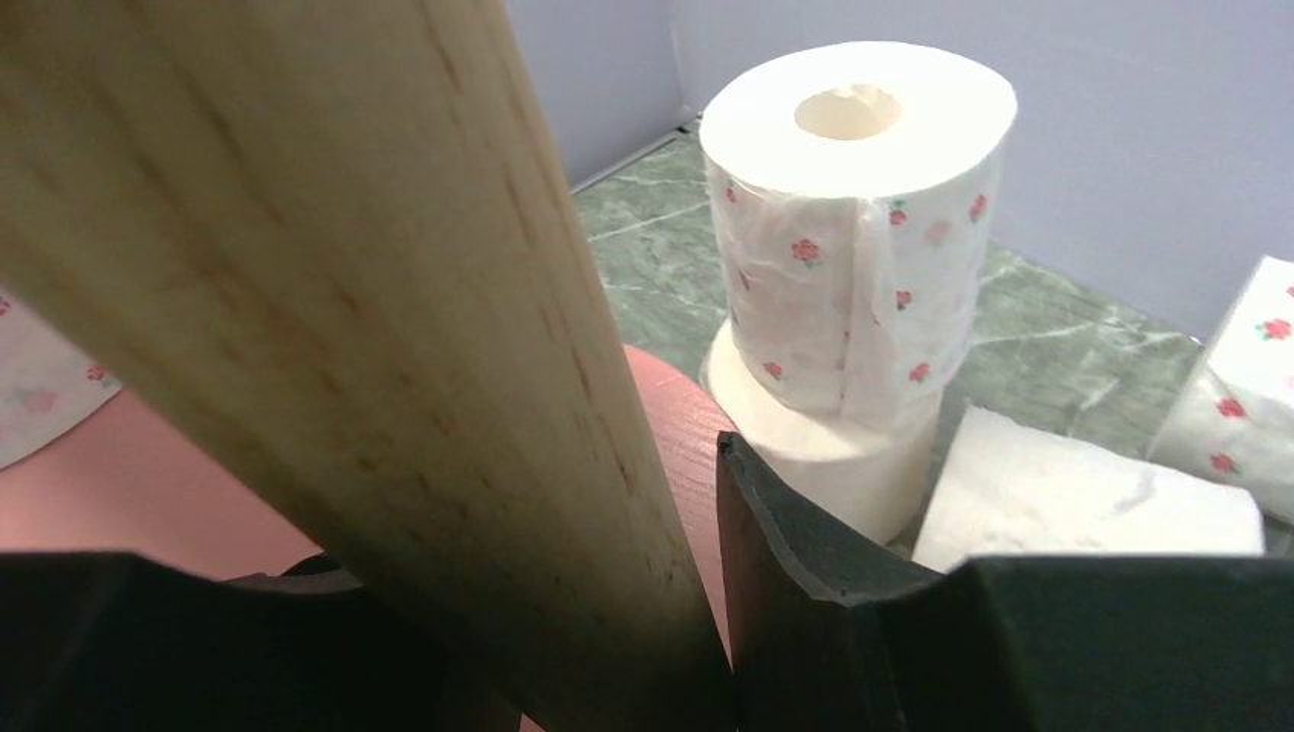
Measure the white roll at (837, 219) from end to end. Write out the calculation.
Real size ≈ 15.1 cm
Opposite edges: (798, 408), (874, 43)
Size in pixels = √((874 − 798)² + (408 − 43)²) = 373 px
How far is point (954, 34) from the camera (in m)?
0.42
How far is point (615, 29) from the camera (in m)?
0.64
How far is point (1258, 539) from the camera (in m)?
0.23
